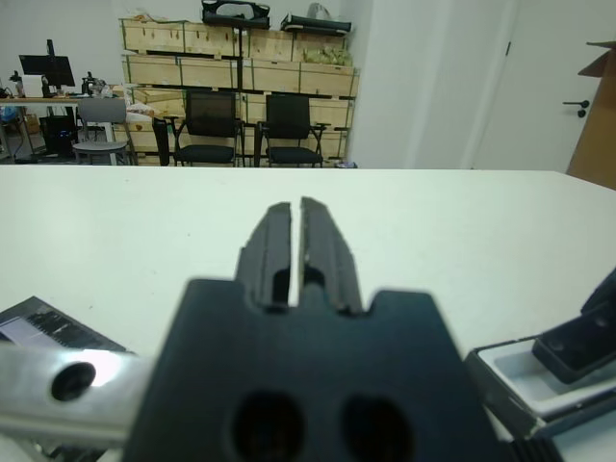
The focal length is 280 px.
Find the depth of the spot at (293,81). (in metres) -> Estimated at 2.340 m.
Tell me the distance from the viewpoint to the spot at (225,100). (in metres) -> 2.176 m.
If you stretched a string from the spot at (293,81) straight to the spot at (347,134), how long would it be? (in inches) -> I get 25.4 in.
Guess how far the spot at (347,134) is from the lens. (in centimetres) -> Roughly 253.7 cm from the viewpoint.
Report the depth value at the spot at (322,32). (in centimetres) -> It's roughly 230.3 cm from the lens.
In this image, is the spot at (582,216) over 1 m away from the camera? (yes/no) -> no
